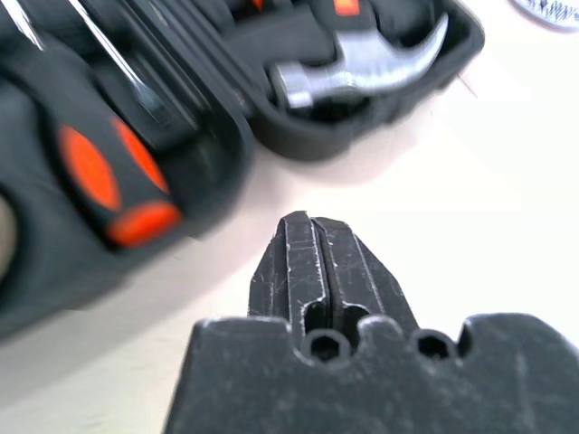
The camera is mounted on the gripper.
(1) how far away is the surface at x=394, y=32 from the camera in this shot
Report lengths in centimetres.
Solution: 17.8
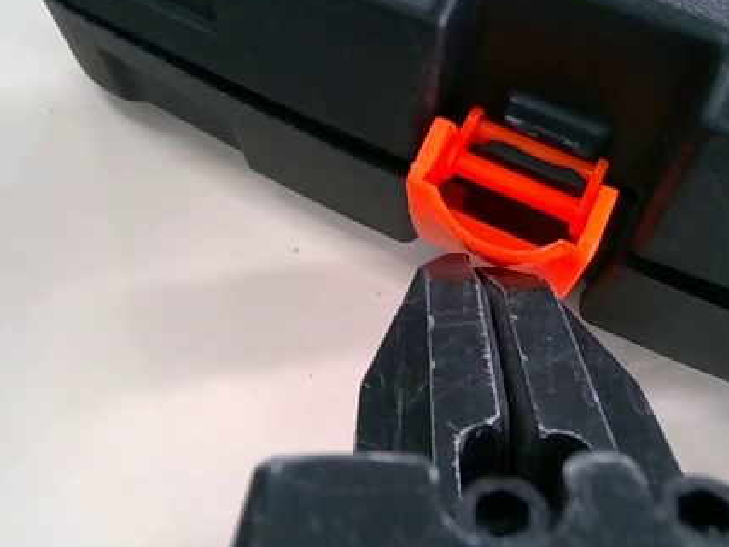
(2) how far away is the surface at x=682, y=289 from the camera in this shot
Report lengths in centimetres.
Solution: 10.8
